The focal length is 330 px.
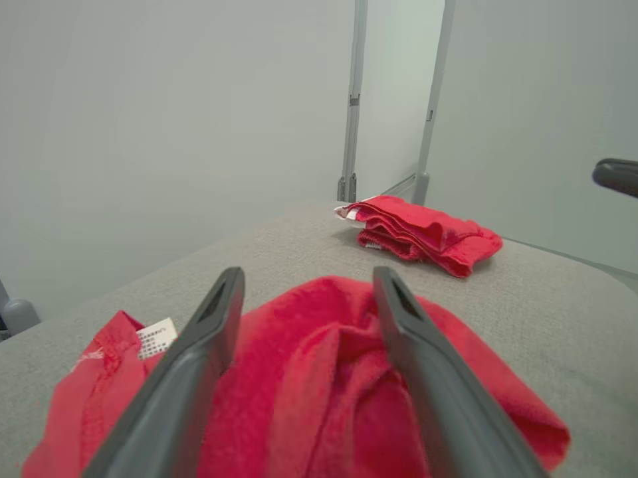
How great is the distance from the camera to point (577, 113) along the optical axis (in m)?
0.883

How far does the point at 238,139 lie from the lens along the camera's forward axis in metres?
0.773

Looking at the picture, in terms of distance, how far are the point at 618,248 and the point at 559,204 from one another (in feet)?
0.661

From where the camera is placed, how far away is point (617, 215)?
2.956ft

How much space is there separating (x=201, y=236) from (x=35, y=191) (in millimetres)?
328

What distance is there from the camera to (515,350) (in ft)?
0.841

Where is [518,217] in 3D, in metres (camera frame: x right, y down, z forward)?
(0.638, -0.069, 1.044)

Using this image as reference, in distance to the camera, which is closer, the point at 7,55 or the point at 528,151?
the point at 7,55

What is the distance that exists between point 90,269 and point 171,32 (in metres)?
0.449

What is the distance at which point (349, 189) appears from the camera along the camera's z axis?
1214 mm

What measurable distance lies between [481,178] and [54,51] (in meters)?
1.096

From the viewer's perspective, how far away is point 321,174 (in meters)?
1.084

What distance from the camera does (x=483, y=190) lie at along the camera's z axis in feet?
3.537

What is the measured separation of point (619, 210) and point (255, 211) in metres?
1.009

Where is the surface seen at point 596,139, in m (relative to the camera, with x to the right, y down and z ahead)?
(0.751, -0.272, 0.878)

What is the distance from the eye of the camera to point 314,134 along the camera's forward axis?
99.8 cm

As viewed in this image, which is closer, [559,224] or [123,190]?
[123,190]

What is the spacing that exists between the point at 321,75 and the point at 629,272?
3.404 ft

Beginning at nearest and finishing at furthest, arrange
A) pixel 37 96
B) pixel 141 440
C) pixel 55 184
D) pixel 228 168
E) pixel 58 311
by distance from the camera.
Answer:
pixel 141 440 → pixel 37 96 → pixel 55 184 → pixel 58 311 → pixel 228 168

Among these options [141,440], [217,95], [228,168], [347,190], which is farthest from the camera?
[347,190]

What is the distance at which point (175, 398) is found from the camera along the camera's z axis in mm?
60

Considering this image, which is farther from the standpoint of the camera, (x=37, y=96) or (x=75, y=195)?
(x=75, y=195)

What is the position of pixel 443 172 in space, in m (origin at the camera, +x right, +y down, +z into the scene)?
(0.426, -0.228, 1.131)
